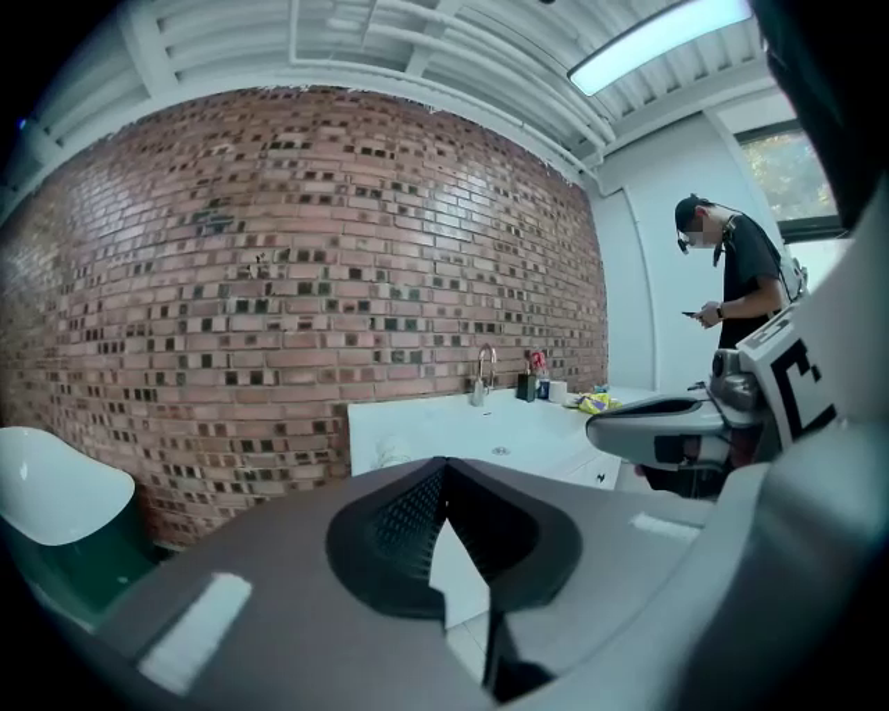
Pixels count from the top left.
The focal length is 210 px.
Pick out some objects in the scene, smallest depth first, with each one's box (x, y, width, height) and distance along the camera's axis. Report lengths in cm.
yellow cloth: [567, 393, 55, 22], 69.4 cm
silver faucet: [471, 343, 26, 64], 84.3 cm
white cup: [549, 380, 19, 25], 89.3 cm

